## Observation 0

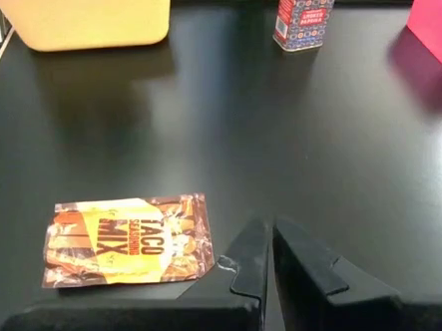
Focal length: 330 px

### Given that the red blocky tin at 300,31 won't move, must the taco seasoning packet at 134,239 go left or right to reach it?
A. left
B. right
B

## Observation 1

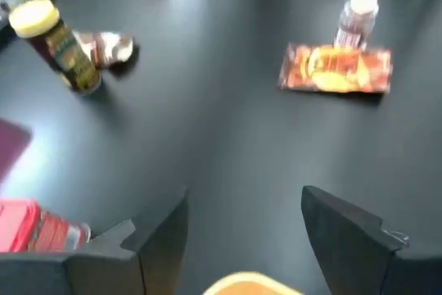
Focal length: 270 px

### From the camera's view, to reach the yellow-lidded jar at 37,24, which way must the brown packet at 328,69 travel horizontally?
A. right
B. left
B

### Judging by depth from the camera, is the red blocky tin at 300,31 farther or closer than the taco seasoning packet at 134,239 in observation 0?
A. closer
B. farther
B

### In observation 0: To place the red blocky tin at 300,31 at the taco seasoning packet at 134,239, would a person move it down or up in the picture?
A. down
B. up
A

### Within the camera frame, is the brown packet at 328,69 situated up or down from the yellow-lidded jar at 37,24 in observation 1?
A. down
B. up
A

